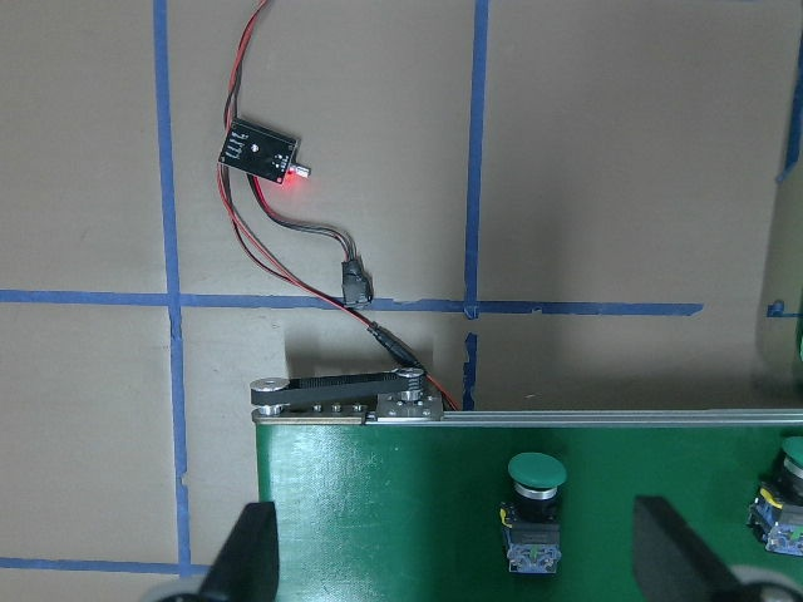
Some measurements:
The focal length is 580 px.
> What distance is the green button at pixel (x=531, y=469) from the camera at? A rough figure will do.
40 cm
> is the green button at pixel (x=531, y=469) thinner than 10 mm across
no
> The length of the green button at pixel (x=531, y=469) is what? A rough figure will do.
4 cm
